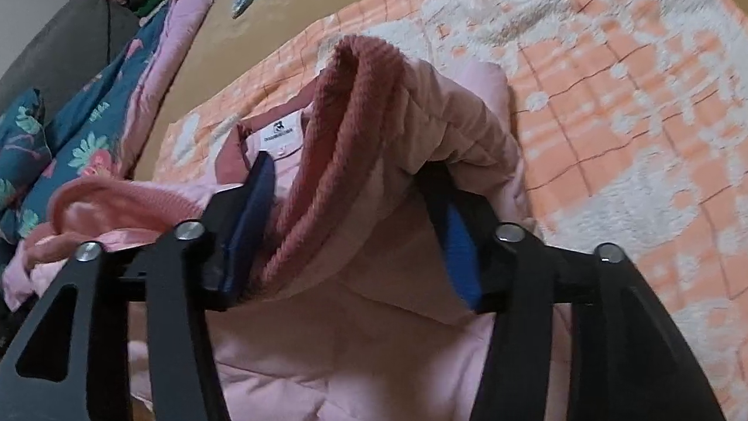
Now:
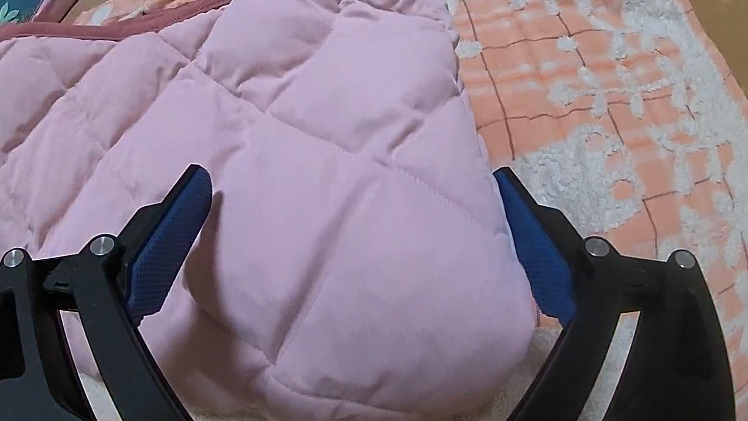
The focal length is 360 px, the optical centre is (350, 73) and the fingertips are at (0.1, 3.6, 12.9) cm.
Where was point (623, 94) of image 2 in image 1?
[675, 105]
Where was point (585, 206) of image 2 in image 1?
[651, 223]
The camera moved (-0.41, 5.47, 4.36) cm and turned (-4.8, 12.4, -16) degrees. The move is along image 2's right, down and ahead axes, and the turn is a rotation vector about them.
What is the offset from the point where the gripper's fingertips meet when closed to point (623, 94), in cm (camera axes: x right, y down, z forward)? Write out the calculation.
Same point in image 1: (675, 105)
Lens distortion: too large to triangulate
Depth by eye ≈ 20.1 cm
Right of the camera ≈ 19.4 cm
Down from the camera ≈ 1.5 cm
Offset = (right, down, depth) - fingertips = (19.4, 1.5, 20.1) - (0.1, 3.6, 12.9) = (19.3, -2.1, 7.2) cm
Between the fingers? no
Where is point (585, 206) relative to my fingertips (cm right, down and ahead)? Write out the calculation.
Same point in image 1: (651, 223)
Lens distortion: too large to triangulate
Depth by eye ≈ 16.0 cm
Right of the camera ≈ 13.2 cm
Down from the camera ≈ 7.5 cm
Offset = (right, down, depth) - fingertips = (13.2, 7.5, 16.0) - (0.1, 3.6, 12.9) = (13.1, 3.9, 3.1) cm
Between the fingers? no
